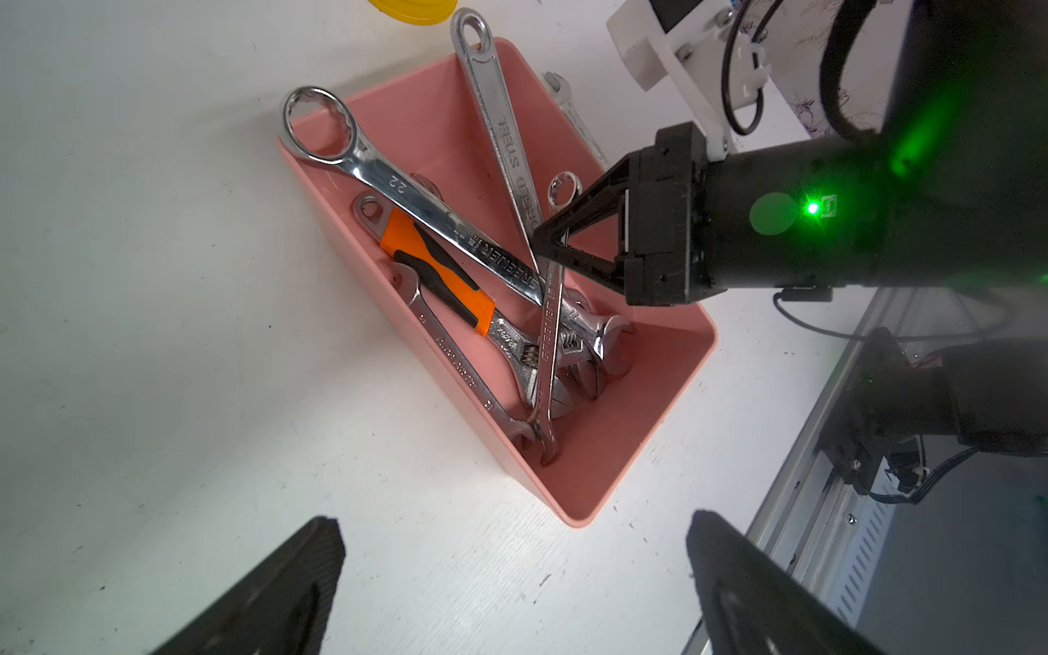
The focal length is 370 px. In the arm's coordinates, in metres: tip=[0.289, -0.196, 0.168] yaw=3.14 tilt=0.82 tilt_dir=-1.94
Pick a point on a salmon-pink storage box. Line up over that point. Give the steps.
Salmon-pink storage box: at (416, 114)
Spot straight below the gripper: (432, 474)
Gap right in the picture ≈ -0.029 m
Gap up in the picture ≈ 0.211 m
Picture right, in the arm's axes = (cos(yaw), sin(yaw)) = (cos(3.14), sin(3.14)) = (-1.000, 0.002)
Picture up, in the arm's axes = (-sin(yaw), cos(yaw)) = (-0.002, -1.000)
Move = gap right × picture right + gap up × picture up = -0.029 × (-1.000, 0.002) + 0.211 × (-0.002, -1.000) = (0.029, -0.211) m
Target = tip + move = (0.289, -0.196) + (0.029, -0.211) = (0.318, -0.407) m
Length of the move = √(0.029² + (-0.211)²) = 0.213 m
Lined up to begin with (within 0.02 m)? 0.213 ≥ 0.02, so no
